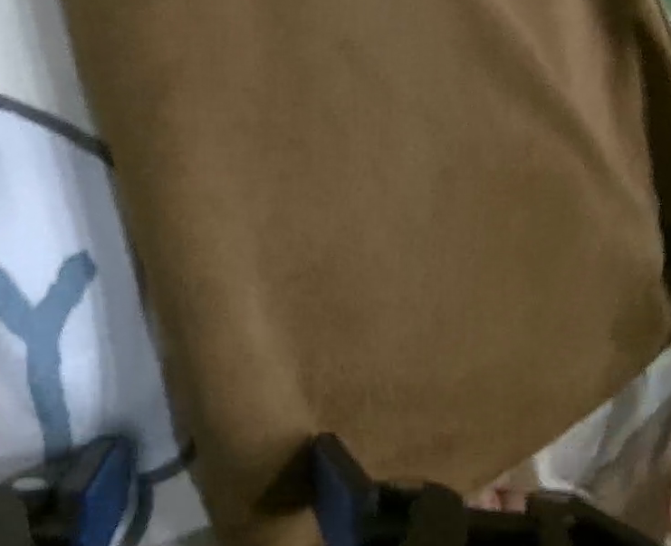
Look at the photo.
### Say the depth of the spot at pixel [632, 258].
9.4 in

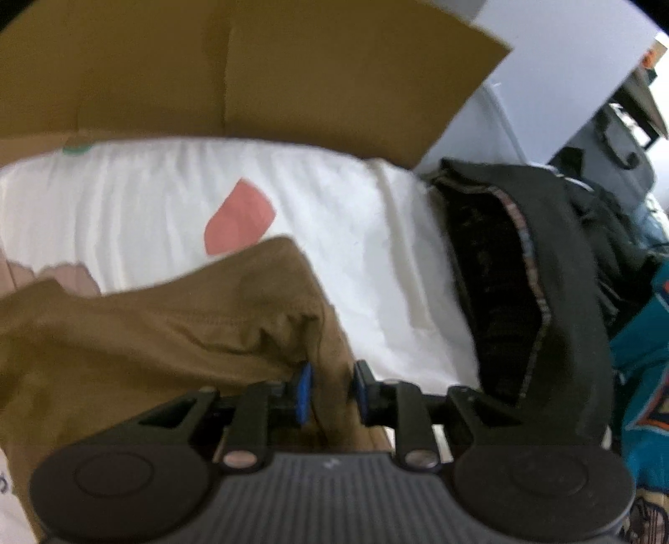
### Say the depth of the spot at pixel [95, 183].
8.2 in

